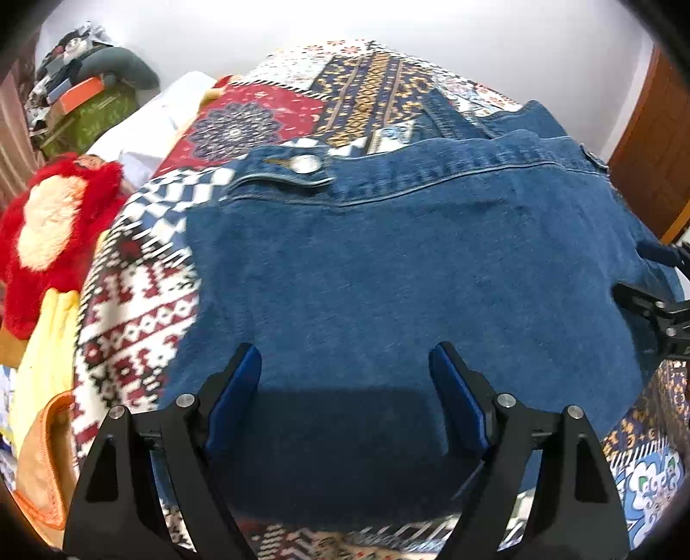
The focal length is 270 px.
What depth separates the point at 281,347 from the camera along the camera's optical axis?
12.2 cm

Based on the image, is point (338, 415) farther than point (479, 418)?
Yes

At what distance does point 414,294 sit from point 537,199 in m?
0.115

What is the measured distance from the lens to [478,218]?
14.8 cm

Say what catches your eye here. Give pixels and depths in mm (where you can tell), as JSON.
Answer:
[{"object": "brown wooden door", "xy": [656, 159]}, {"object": "metal button", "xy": [305, 163], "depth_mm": 152}, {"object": "patterned quilt", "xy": [134, 310], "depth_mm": 132}, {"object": "blue denim garment", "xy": [410, 275], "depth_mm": 138}]

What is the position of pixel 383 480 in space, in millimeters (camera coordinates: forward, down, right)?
(91, 90, 17)

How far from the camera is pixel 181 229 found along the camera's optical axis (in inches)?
6.25

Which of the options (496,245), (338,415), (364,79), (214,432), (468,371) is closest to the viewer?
(214,432)

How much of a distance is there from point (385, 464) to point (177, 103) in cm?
75.7

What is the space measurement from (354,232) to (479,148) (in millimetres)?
122

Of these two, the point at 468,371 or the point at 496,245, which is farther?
the point at 496,245

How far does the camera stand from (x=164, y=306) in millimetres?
143

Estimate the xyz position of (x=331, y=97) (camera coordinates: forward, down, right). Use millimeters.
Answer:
(311, -253, -20)

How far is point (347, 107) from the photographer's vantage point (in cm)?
30.2

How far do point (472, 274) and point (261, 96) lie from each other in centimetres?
34.6

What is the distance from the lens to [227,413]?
0.242 feet

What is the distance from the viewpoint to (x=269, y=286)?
137 mm

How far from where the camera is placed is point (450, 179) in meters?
0.162
